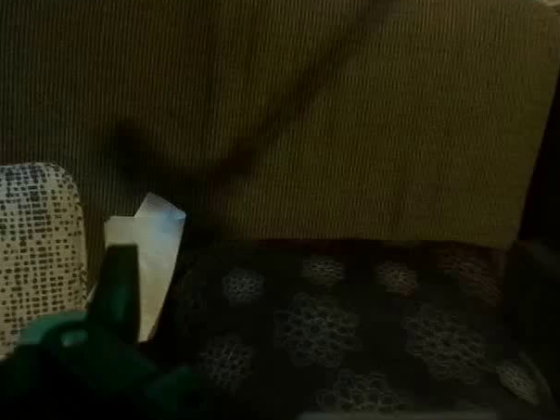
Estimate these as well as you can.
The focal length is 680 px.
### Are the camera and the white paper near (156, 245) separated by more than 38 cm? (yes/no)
Yes.

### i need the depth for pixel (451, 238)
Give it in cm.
I'd estimate 99.3 cm.

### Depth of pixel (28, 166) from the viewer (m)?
Pixel (28, 166) sits about 0.729 m away.

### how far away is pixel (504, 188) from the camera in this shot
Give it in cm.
I'd estimate 99.7 cm.

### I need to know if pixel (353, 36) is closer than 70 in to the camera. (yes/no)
Yes.

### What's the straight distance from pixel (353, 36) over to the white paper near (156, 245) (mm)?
~369 mm

